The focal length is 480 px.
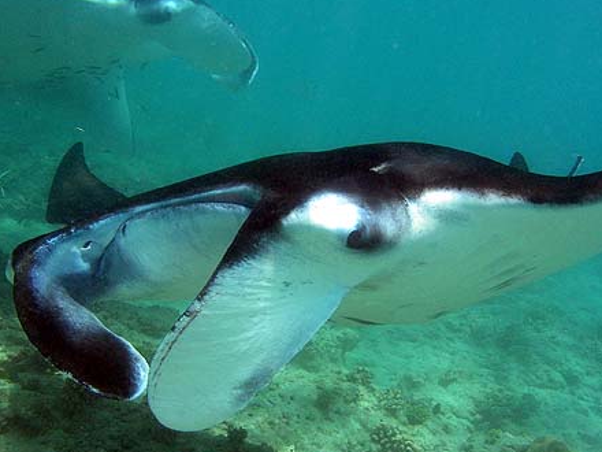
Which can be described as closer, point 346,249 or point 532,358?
point 346,249

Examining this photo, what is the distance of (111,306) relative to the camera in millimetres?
6675

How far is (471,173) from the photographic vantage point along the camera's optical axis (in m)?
1.66

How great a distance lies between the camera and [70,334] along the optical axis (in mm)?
1330

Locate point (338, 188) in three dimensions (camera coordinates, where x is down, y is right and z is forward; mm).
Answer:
(-117, 121, 1511)

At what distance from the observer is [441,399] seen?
749 centimetres

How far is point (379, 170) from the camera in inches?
68.0

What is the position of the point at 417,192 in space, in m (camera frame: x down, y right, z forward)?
(-0.11, 0.40, 1.62)

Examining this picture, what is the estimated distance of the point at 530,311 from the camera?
504 inches

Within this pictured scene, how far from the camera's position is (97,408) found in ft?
10.7

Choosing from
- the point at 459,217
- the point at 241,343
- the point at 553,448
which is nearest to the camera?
the point at 241,343

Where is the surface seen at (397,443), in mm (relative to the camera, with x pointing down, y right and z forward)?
(2565, 1143, 5443)

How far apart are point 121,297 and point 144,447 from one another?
4.48 ft

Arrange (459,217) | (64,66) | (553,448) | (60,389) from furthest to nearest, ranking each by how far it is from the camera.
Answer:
(64,66)
(553,448)
(60,389)
(459,217)

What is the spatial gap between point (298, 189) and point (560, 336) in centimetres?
1262

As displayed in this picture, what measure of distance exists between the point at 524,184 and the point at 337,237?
725 millimetres

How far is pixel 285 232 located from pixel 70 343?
2.17 feet

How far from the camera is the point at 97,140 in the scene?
9725 mm

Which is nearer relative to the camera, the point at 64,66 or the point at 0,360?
the point at 0,360

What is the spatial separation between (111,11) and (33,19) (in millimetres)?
975

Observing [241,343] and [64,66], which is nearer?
[241,343]

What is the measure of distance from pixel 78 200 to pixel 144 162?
56.6 feet

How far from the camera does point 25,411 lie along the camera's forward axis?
3.10m
